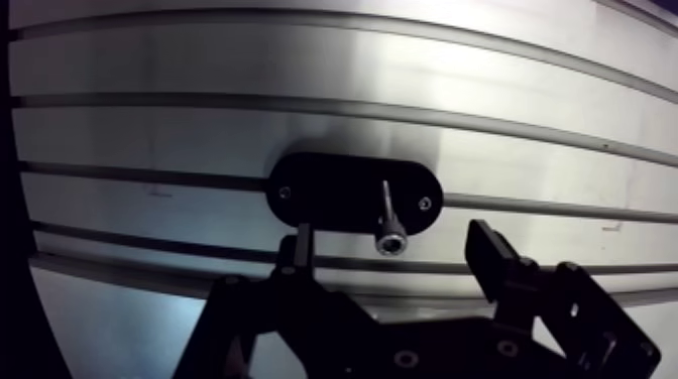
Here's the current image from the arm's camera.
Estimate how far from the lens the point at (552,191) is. I'd estimate 22.9 centimetres.
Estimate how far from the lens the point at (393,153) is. I'd estimate 22.3 centimetres.
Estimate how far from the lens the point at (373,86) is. I'd estimate 20.9 centimetres.
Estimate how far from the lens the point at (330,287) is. I'd estimate 26.0 centimetres.
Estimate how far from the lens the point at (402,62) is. I'd estimate 20.4 centimetres.
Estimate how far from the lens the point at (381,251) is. I'd estimate 18.6 centimetres.
